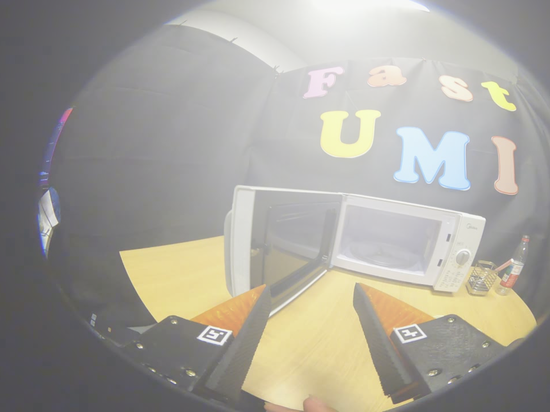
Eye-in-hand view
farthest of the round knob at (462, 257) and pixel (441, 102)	pixel (441, 102)
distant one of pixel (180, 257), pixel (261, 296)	pixel (180, 257)
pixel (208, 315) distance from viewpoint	91 millimetres
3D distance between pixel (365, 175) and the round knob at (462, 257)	567 millimetres
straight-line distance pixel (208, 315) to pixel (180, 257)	464 millimetres
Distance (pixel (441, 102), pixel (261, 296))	1054 millimetres
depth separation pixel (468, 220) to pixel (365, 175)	491 millimetres
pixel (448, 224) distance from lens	276 millimetres
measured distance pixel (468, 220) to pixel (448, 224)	55 millimetres
